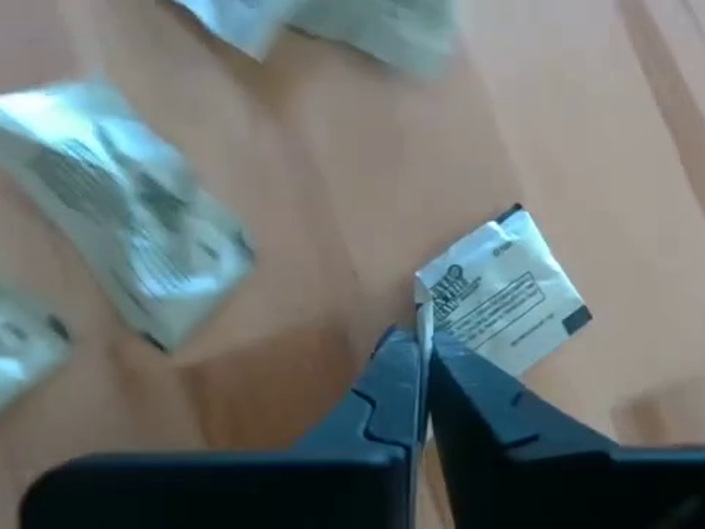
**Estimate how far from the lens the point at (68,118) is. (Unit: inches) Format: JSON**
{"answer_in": 4.0}

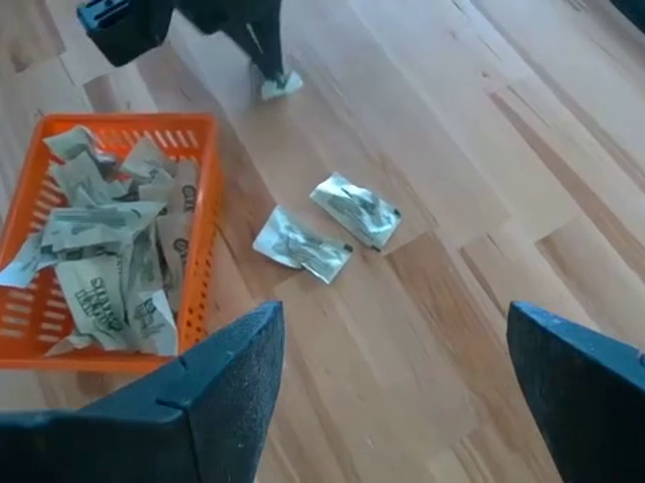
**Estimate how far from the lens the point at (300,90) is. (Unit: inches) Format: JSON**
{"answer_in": 13.4}

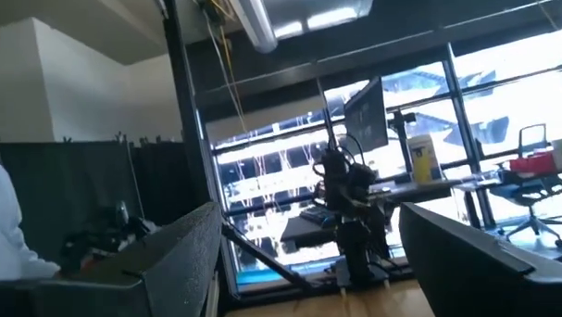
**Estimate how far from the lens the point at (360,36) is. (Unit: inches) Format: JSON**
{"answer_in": 145.3}

